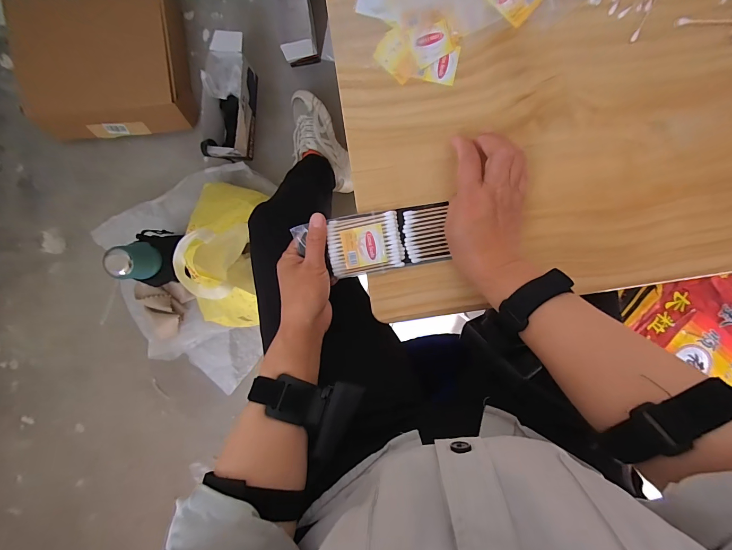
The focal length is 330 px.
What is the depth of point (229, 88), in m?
0.734
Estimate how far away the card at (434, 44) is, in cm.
33.2
